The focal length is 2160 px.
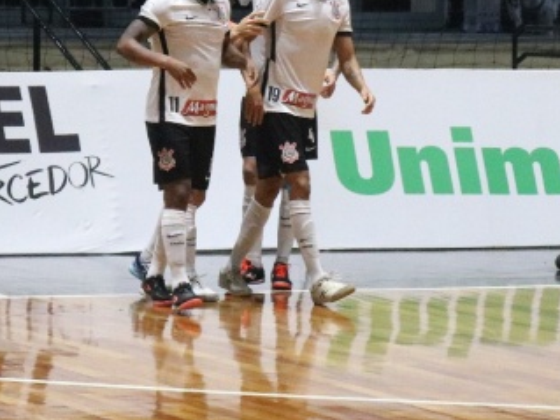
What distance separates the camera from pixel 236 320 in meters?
11.2

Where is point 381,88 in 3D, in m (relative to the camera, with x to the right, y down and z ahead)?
(0.68, -0.81, 14.34)

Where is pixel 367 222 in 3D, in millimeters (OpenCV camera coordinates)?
(583, 81, 14347)

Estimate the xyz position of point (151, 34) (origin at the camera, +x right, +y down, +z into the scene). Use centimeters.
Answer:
(-69, -94, 1154)

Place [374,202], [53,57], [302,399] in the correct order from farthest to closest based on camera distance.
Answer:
1. [53,57]
2. [374,202]
3. [302,399]

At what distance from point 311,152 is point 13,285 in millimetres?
1933

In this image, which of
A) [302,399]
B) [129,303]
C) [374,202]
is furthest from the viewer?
[374,202]

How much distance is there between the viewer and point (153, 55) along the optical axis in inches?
444

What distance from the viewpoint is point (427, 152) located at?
14440mm

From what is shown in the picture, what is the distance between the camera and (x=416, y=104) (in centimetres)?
1442

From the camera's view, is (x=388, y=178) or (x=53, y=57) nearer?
(x=388, y=178)

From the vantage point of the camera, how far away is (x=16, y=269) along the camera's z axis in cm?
1319

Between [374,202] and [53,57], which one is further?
[53,57]

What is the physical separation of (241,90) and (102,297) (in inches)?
107

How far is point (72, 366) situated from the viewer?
9.55m

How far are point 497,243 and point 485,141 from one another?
693 mm

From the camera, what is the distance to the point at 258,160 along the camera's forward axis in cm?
1195

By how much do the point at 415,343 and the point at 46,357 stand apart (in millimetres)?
1798

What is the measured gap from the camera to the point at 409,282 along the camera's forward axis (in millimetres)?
12920

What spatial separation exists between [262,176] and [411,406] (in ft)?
11.9

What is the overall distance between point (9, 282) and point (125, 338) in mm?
2345

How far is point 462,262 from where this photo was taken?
45.6ft

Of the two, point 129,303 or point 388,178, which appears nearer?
point 129,303
